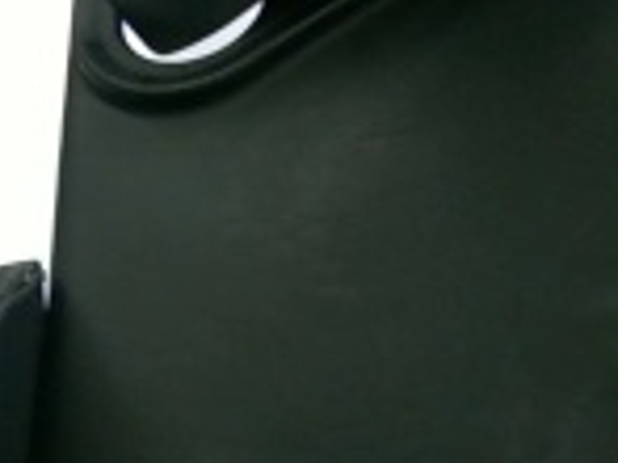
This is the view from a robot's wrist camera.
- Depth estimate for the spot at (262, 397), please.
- About 8.3 cm
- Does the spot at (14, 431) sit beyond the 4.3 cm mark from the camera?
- Yes
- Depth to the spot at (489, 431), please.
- About 8.2 cm
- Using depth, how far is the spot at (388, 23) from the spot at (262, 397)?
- About 4.1 cm
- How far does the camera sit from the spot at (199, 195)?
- About 8.9 cm
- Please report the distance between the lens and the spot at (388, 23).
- About 9.5 cm
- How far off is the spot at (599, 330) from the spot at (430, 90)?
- About 2.9 cm
